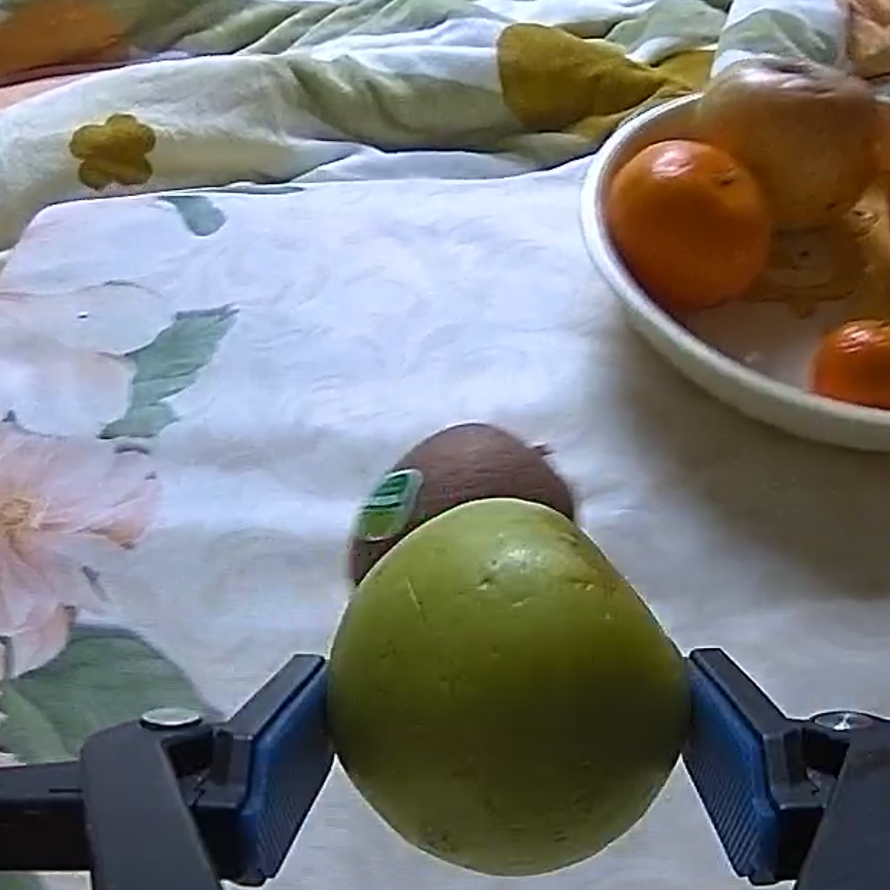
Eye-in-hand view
Checking the white bowl against the green apple at (x=506, y=697), the farther from the camera turns out to be the white bowl.
Measured across, the green apple at (x=506, y=697) comes to 4.1cm.
The green apple at (x=506, y=697) and the white bowl at (x=769, y=392) sit about 19.8cm from each other.
